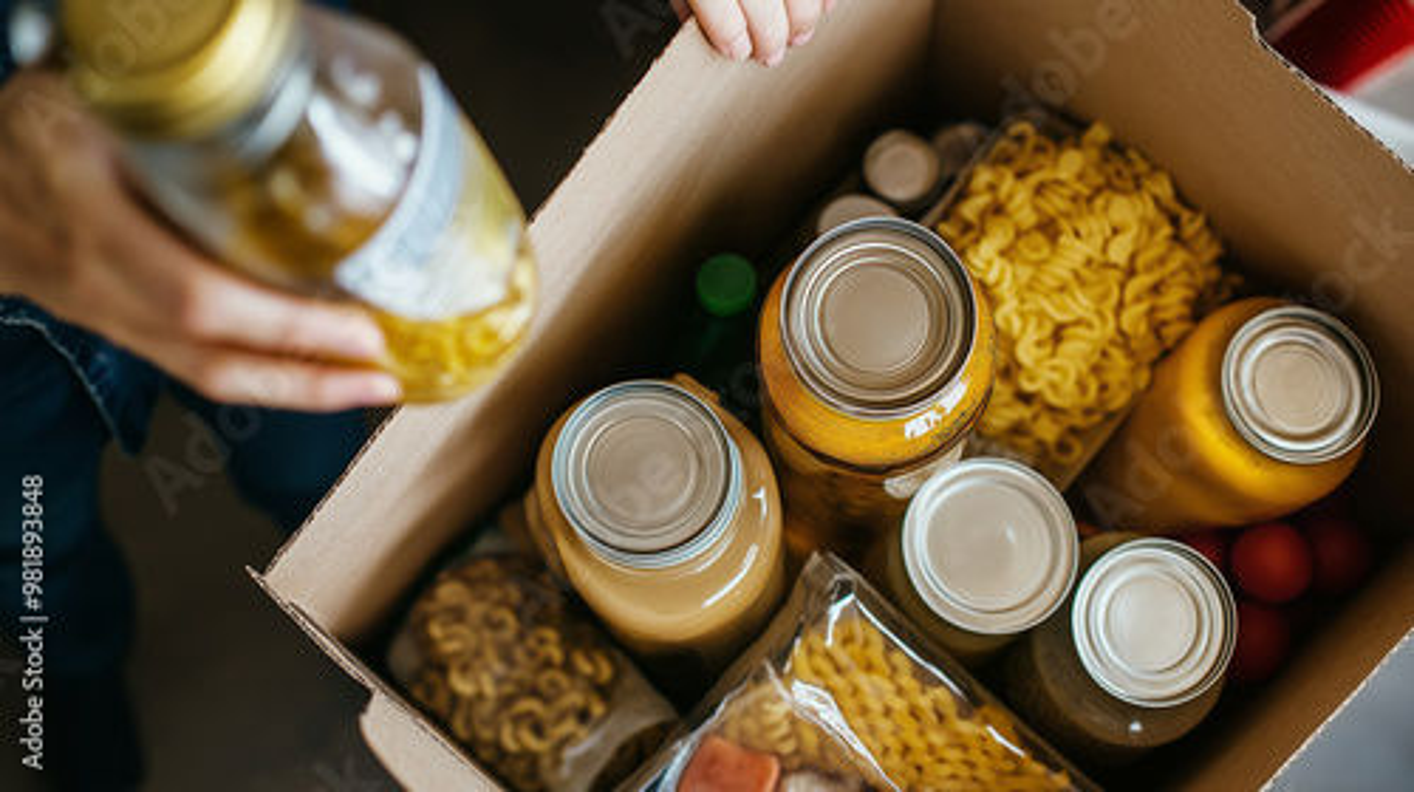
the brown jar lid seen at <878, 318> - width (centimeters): 7.2
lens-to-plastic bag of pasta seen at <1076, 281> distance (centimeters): 71.9
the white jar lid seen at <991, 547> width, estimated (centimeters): 6.8
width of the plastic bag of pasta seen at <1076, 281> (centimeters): 15.2
